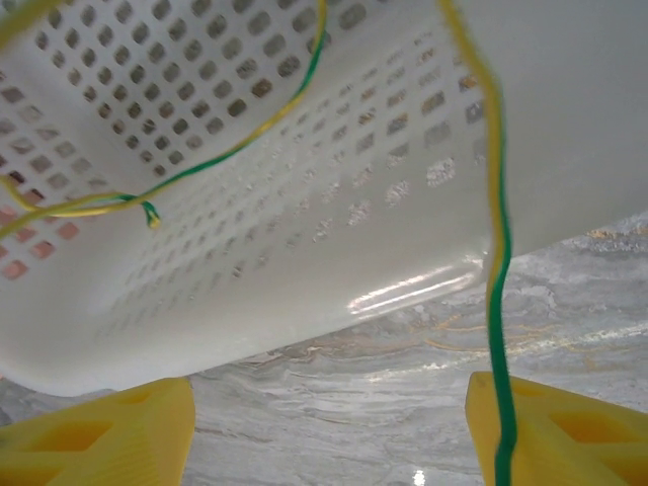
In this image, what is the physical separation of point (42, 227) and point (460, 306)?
0.212m

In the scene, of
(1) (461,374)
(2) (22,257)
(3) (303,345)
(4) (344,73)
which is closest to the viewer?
(4) (344,73)

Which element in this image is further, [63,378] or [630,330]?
[630,330]

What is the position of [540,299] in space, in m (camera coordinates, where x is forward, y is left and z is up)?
(0.198, -0.108, -0.028)

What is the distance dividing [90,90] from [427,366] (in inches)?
9.52

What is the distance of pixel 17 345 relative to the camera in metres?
0.167

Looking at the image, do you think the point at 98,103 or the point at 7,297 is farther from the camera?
the point at 98,103

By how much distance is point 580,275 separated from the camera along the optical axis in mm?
184

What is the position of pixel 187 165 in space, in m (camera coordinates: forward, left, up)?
(0.201, 0.070, 0.040)

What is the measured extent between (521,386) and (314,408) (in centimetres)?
25.9

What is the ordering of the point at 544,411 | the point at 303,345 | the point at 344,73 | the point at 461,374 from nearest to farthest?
the point at 544,411 < the point at 344,73 < the point at 461,374 < the point at 303,345

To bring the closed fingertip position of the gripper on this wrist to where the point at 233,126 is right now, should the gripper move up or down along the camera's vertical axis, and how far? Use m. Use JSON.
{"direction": "up", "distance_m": 0.090}

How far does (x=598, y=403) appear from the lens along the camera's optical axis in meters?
0.072

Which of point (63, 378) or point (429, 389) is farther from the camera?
point (429, 389)

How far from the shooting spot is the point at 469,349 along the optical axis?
0.231 metres

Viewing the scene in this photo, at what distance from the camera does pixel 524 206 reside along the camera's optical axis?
0.248 feet

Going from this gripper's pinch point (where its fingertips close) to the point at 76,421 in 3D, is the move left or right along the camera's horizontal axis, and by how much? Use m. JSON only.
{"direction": "left", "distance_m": 0.047}

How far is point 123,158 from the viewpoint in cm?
20.7

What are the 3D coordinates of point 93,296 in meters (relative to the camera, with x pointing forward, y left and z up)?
(0.186, 0.110, -0.025)

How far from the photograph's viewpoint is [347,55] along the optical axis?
5.98 inches

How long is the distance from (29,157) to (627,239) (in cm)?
27.2

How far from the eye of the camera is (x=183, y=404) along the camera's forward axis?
9.0 centimetres

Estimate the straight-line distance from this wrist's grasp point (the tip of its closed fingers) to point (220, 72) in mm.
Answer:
140

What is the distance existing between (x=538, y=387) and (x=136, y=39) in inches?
7.64

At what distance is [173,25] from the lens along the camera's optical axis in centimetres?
16.2

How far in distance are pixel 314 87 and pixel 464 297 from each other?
131 millimetres

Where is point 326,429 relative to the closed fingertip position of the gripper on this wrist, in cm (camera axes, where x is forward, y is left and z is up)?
(23.4, 0.0, -12.0)
